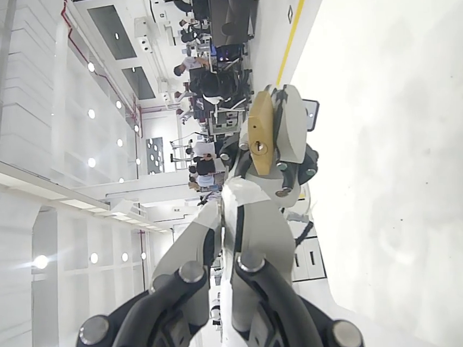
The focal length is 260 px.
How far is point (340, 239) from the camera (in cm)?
54.4
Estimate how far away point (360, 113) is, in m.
0.414
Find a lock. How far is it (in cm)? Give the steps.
Location: (260, 134)
Endpoints: (247, 133), (273, 132)
Size in pixels = √((273 − 247)² + (133 − 132)²) = 26 px
Real size ≈ 1.7 cm
Distance = focal length × real size / size in pixels = 260 × 1.7 / 26 = 17.0 cm
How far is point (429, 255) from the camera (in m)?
0.307
